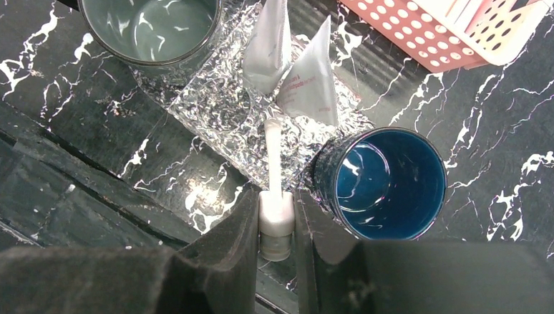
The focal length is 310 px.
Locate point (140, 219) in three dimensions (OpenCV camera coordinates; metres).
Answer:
(-0.132, 0.060, 0.301)

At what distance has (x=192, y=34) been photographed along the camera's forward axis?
287 mm

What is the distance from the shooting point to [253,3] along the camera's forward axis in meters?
0.297

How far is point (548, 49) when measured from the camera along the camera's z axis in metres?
0.331

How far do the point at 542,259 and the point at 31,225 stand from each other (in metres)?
0.365

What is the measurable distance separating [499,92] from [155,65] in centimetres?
34.4

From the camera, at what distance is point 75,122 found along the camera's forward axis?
0.938 feet

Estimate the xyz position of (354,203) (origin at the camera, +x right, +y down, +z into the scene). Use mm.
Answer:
(78, 46, 309)

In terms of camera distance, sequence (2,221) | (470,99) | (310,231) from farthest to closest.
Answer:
(470,99)
(2,221)
(310,231)

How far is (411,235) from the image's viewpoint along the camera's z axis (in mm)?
230

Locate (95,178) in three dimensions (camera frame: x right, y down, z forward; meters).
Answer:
(-0.170, 0.020, 0.292)

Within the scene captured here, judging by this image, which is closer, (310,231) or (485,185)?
(310,231)

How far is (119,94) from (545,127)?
0.446 metres

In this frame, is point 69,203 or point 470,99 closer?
point 69,203

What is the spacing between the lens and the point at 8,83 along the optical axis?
278 millimetres

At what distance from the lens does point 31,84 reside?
0.280m

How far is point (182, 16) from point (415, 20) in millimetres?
206

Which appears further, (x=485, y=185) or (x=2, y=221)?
(x=485, y=185)

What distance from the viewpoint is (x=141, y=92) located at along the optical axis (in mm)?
290

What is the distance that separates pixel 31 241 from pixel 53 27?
19.4 cm

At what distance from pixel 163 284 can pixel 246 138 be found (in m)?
0.181

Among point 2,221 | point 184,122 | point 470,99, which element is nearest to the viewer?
point 184,122

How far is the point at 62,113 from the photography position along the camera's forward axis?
28.4cm
